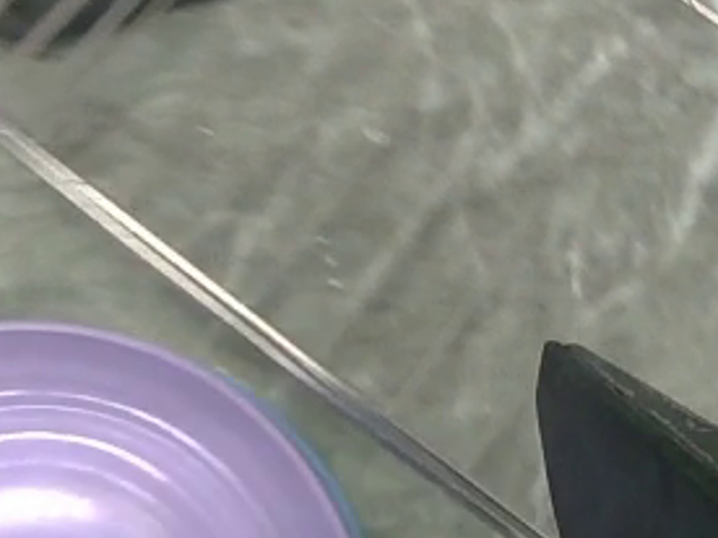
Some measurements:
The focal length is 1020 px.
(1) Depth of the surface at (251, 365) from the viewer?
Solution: 36.0 cm
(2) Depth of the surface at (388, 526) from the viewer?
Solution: 35.5 cm
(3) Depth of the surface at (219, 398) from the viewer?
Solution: 29.6 cm
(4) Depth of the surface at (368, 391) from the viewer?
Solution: 36.4 cm
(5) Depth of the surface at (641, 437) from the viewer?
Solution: 10.9 cm
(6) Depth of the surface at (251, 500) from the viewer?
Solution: 29.9 cm
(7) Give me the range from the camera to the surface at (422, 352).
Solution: 37.0 cm
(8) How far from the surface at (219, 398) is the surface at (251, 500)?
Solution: 3.1 cm
